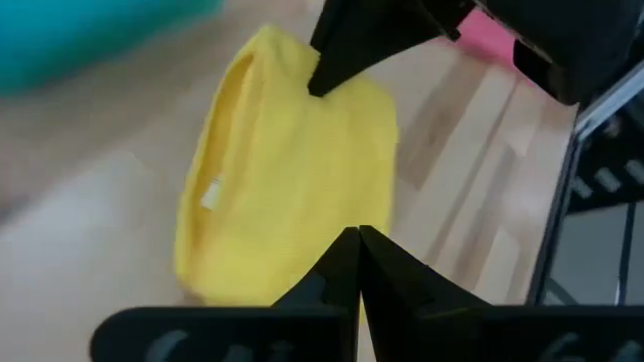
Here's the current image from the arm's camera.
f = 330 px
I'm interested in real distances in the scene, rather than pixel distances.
Can you estimate how far the spot at pixel x=8, y=164 is from the spot at pixel x=108, y=135?
Answer: approximately 4.7 cm
How far from the spot at pixel x=615, y=78 is the spot at pixel x=49, y=243?
Answer: approximately 63.3 cm
Q: distance between the spot at pixel x=76, y=160 and the spot at pixel x=473, y=168?
Answer: approximately 31.7 cm
Which is further off, the spot at pixel x=473, y=168 or the spot at pixel x=49, y=243?
Answer: the spot at pixel x=473, y=168
What's the depth to the spot at pixel x=126, y=224?
Answer: approximately 18.5 cm
What is the distance between the camera and the spot at pixel x=8, y=164?
Answer: approximately 17.2 cm
